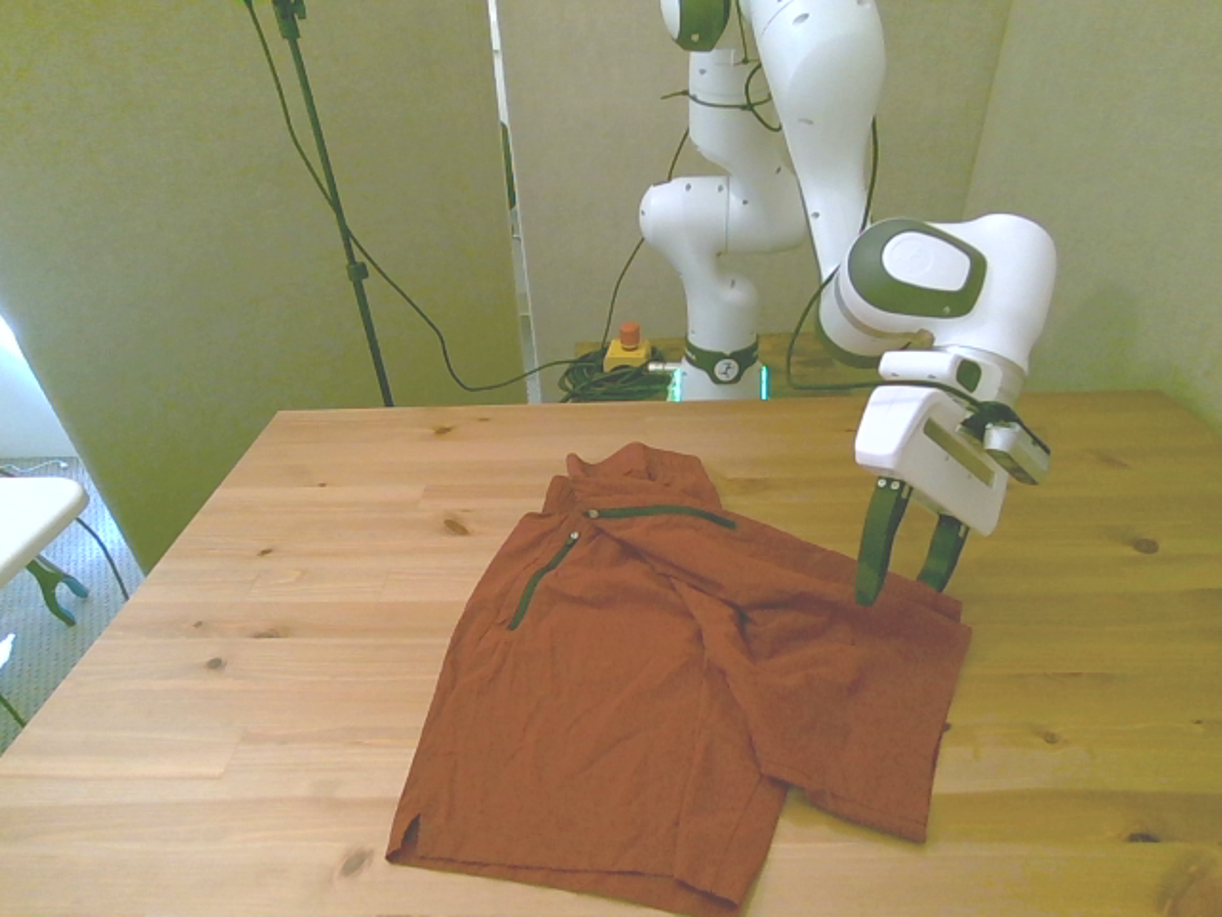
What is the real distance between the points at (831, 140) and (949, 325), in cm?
22.8
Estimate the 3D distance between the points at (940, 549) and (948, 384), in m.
0.16
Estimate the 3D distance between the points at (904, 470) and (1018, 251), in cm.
21.4
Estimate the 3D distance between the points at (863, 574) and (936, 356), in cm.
17.8
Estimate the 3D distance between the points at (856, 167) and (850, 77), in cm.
9.5
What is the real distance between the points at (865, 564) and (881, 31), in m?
0.47
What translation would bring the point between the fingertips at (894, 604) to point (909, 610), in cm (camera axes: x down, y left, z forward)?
1.1, -2.5, 3.0
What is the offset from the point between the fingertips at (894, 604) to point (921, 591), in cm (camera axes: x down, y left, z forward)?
-0.6, -3.4, 2.9
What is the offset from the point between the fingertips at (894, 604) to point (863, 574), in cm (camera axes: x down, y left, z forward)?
-2.9, 3.4, -2.5
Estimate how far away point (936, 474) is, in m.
0.60
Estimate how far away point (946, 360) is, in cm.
56.9
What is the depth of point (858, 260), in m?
0.62
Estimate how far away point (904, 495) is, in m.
0.59
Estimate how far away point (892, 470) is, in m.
0.58
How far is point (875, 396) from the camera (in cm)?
59.1
